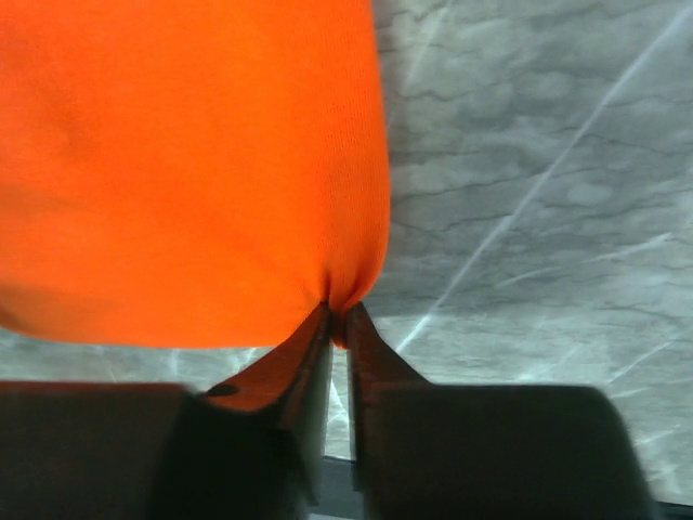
Camera distance of point (376, 313)? Tell me briefly.
=> Depth: 0.151 m.
Looking at this photo, what's the depth of point (408, 205)? Tell me briefly.
=> 0.115 m or so.
How far off is point (224, 213) from whoever took this picture? Answer in a sentence.
=> It's 0.117 m away.
Find the depth of point (140, 213). Tell me briefly.
=> Close to 0.119 m.
Estimate the camera's range to point (285, 117). Tell me briefly.
=> Looks like 0.095 m.
depth from camera for point (393, 137)
Tell me briefly.
=> Depth: 0.101 m.
Find the depth of point (310, 207). Answer in a sentence.
=> Point (310, 207) sits about 0.113 m away.
